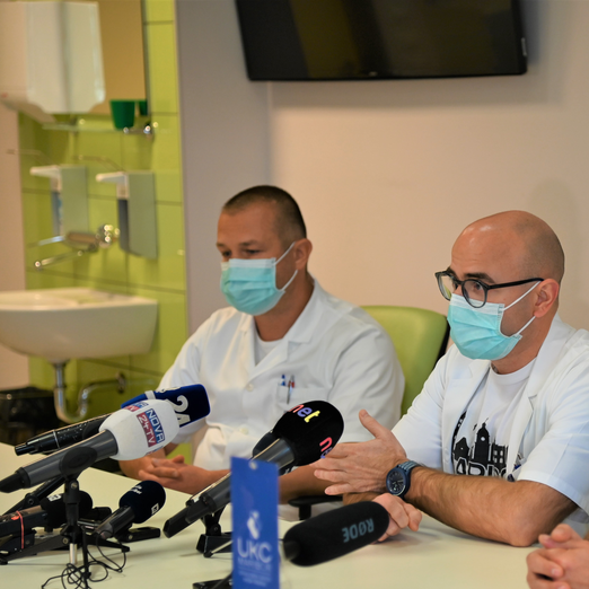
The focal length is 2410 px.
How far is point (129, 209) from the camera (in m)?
6.61
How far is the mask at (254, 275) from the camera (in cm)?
428.0
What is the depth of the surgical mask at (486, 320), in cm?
377.7
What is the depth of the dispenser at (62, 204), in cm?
706.8
